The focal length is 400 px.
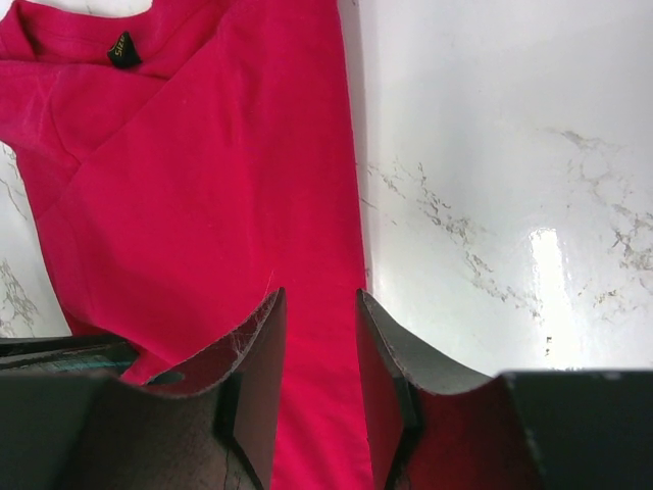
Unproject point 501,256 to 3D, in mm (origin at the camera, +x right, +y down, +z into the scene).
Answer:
(77, 5, 172)

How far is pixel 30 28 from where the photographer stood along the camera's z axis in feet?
0.738

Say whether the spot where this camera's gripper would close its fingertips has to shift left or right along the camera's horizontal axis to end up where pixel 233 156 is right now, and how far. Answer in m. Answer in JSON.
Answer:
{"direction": "left", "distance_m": 0.043}

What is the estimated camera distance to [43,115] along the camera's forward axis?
0.697 feet

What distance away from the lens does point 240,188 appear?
0.656ft

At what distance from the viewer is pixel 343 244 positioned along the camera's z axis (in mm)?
189

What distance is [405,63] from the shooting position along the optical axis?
169 millimetres

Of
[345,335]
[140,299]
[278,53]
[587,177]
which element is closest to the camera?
[587,177]

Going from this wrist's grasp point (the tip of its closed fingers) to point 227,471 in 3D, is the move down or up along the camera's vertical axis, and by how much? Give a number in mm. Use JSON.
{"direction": "down", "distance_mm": 17}

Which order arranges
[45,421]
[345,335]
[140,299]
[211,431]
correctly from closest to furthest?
[45,421], [211,431], [345,335], [140,299]

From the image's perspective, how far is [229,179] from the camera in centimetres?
20.1

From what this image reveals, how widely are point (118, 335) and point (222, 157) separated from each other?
5.37 inches

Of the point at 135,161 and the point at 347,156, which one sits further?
the point at 135,161

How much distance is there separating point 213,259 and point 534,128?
165mm

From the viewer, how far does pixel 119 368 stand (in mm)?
244

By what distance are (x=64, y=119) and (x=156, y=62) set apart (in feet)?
0.203

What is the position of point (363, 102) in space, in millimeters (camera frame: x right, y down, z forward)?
(18, -64, 178)

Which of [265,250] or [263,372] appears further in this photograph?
[265,250]

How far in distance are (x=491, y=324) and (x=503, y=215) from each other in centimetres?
4.9

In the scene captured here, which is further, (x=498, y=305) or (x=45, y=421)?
(x=498, y=305)

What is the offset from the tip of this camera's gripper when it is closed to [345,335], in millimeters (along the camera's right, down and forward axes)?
(12, 23, 49)

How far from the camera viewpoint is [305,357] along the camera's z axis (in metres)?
0.207

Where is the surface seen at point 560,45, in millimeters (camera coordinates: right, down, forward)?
(89, -75, 148)

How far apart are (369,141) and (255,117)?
5.4cm

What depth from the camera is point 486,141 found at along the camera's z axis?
0.539 ft

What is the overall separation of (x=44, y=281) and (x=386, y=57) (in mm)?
278

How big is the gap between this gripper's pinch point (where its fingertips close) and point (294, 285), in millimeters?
51
